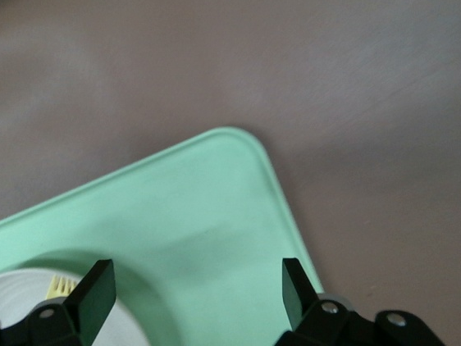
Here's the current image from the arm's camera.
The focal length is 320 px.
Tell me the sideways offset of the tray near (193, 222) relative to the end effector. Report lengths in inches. Left 0.4 in
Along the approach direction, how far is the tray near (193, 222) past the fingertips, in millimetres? 104 mm
